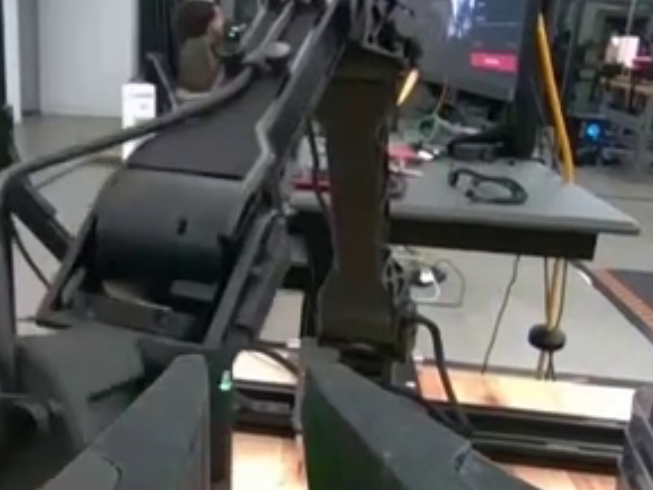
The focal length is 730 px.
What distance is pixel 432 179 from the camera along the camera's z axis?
114.9cm

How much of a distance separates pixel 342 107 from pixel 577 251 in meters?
0.602

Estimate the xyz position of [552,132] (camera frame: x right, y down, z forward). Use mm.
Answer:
(386, -197, 1373)

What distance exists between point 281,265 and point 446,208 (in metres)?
0.732

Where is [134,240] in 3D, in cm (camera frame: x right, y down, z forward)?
(-7.1, -0.2, 26.4)

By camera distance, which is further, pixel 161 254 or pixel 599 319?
pixel 599 319

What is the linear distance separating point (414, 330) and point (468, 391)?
0.125 m

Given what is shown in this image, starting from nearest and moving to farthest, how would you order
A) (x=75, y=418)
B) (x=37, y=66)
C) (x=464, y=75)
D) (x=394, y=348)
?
(x=75, y=418), (x=394, y=348), (x=464, y=75), (x=37, y=66)

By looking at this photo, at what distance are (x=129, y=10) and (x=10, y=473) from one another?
212.06 inches

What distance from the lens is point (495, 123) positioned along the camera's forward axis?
4.602 feet

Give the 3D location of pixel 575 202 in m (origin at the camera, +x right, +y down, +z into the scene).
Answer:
(0.339, -0.059, 1.099)

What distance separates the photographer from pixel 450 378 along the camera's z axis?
81.7 cm

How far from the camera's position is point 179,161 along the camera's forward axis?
0.936 ft

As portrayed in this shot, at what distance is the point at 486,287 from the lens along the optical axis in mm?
3339

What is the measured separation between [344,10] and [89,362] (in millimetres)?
262

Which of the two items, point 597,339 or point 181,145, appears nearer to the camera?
point 181,145

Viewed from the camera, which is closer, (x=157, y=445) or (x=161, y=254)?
(x=157, y=445)

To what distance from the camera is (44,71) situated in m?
5.278

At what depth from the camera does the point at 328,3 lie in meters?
0.389

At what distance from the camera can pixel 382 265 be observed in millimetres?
615

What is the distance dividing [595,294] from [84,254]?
133.49 inches

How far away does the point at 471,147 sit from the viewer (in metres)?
1.372

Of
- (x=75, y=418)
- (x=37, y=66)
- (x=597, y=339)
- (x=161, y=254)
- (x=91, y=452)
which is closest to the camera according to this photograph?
(x=91, y=452)
